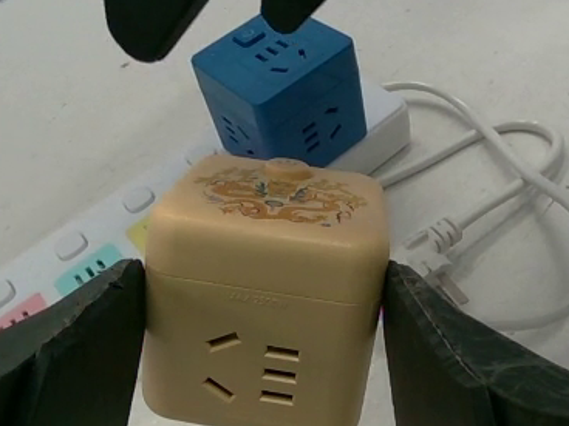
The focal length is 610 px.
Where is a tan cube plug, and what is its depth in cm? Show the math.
Position in the image: (265, 256)
Opposite edges: (148, 277), (377, 313)
Apparent size = sqrt((377 - 148)^2 + (313 - 277)^2) = 232 px
True size ≈ 5.3 cm
Distance from the camera = focal length * true size / apparent size = 610 * 5.3 / 232 = 13.9 cm
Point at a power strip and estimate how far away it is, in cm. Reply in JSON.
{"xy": [104, 235], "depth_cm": 31.2}
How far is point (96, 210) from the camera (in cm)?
32.6
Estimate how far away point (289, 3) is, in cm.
19.8
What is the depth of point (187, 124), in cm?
40.7
